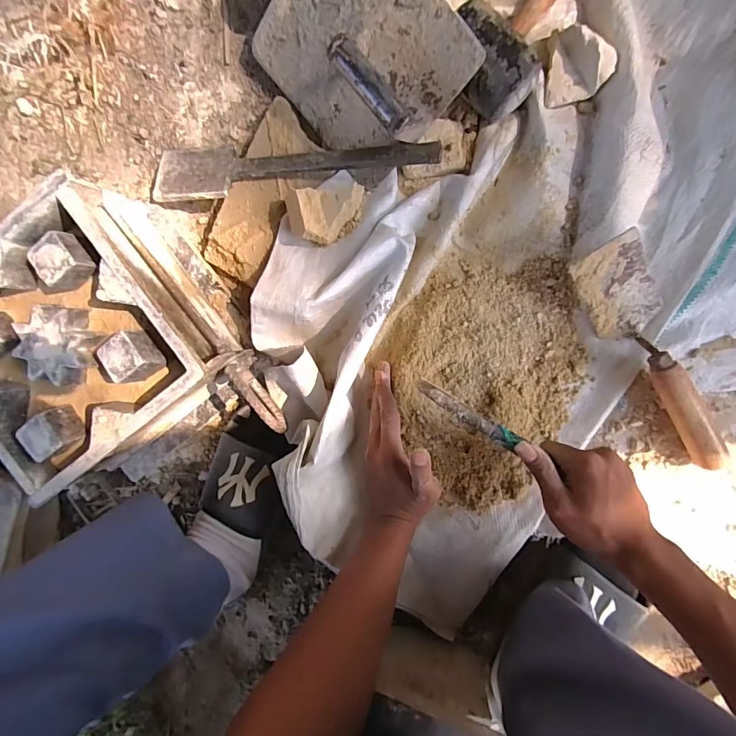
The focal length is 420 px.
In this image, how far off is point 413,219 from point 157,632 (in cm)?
46.9

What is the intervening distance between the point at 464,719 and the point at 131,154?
72.2 cm

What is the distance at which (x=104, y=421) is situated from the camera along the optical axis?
0.401 metres

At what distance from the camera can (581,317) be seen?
473mm

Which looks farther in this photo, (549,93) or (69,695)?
(549,93)

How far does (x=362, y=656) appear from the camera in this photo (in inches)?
13.66

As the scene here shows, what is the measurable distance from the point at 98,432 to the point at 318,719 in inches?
12.24

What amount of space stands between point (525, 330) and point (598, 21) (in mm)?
316

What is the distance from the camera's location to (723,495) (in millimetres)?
472

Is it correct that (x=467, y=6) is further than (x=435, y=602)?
No

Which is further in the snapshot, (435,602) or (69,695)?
(435,602)

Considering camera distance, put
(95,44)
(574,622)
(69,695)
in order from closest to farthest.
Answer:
(69,695)
(574,622)
(95,44)

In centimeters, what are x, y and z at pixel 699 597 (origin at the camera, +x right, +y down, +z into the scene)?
(25.5, 17.6, 32.5)

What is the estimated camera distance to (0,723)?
24.8 cm

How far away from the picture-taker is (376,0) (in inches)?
15.66

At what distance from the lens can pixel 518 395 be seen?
478mm

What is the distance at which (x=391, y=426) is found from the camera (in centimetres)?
44.9

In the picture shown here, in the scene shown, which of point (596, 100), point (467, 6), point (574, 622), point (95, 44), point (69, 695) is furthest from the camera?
point (95, 44)

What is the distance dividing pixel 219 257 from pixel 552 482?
431 mm

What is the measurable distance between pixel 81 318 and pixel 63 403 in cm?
9.8

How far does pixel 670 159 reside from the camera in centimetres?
43.0

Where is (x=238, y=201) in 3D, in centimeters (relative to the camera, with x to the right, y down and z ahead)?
(-14.7, -18.9, 47.8)

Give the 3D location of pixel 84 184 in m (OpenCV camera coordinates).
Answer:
(-0.272, -0.176, 0.405)
